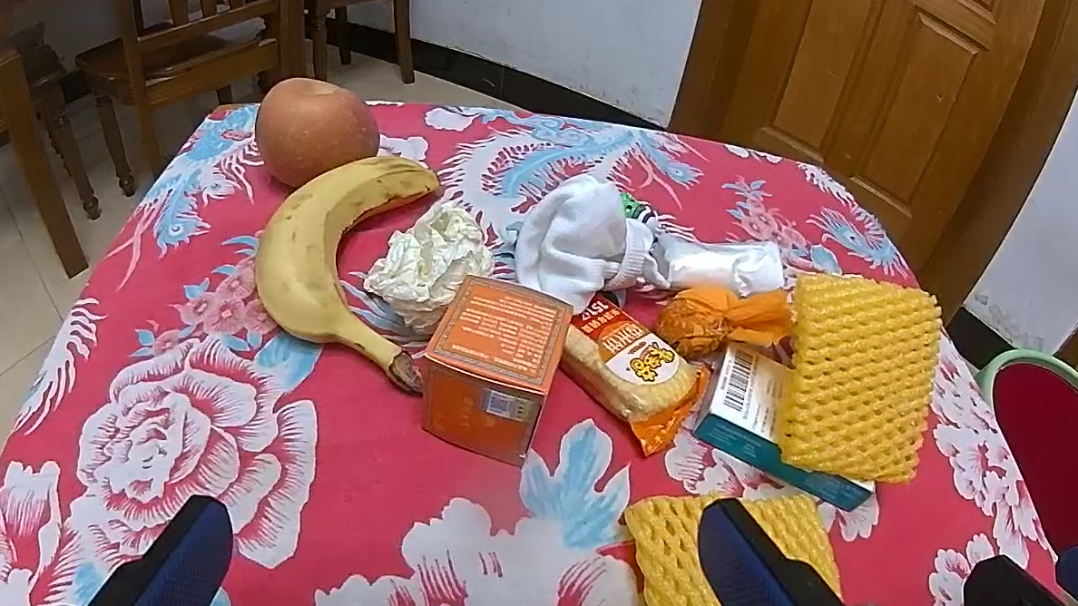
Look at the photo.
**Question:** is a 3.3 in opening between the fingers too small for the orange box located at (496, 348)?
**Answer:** Nope

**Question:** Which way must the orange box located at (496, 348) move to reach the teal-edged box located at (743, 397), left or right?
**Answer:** Right

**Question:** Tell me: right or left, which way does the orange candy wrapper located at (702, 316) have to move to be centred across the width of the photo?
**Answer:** Left

